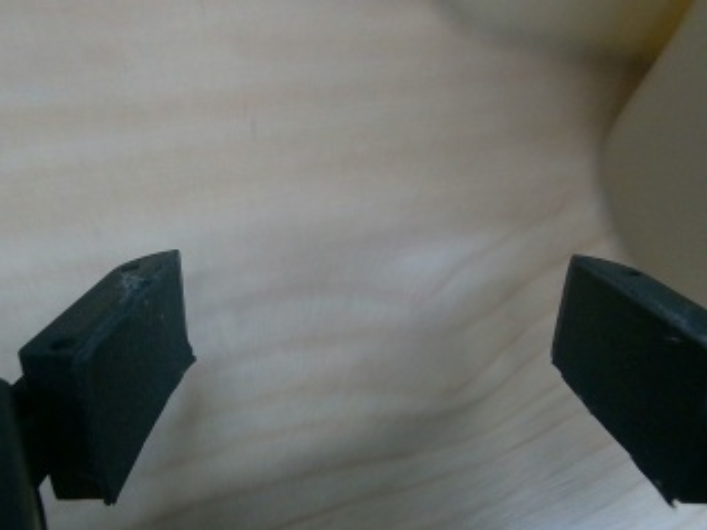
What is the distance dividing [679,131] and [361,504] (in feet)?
0.439

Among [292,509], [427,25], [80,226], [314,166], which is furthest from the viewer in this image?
[427,25]

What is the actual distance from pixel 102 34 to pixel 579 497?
0.205 meters

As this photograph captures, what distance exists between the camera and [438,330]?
134 millimetres

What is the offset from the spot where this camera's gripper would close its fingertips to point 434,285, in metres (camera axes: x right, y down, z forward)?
(0.020, -0.002, 0.026)

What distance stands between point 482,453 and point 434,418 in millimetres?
14

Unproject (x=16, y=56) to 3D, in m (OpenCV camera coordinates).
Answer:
(-0.112, -0.070, 0.152)

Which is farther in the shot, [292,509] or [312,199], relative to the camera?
[312,199]

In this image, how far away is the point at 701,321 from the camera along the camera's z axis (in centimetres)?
7.4

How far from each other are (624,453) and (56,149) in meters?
0.180

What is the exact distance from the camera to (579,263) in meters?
0.095

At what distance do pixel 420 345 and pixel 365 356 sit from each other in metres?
0.016

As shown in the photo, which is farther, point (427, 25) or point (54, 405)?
point (427, 25)

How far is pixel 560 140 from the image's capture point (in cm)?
17.9

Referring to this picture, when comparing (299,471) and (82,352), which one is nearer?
(82,352)

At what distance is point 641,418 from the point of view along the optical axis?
8.0 centimetres

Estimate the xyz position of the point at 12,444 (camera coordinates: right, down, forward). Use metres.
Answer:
(-0.038, 0.020, 0.051)

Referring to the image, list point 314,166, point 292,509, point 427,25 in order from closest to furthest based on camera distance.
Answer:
point 292,509 → point 314,166 → point 427,25

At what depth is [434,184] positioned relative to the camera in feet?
0.519

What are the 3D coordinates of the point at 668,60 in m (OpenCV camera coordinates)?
(0.094, -0.061, 0.148)

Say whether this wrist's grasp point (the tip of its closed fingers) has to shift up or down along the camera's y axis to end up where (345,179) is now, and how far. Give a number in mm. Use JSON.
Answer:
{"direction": "up", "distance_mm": 35}

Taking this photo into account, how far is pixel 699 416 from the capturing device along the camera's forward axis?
70mm

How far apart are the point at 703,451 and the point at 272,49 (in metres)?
0.167

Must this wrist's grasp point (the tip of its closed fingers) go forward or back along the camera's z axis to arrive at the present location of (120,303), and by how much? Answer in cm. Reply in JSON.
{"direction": "back", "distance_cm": 4.1}

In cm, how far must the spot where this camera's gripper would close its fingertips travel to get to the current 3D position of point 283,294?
2.8

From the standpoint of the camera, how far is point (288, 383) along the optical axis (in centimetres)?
11.9

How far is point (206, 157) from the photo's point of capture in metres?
0.148
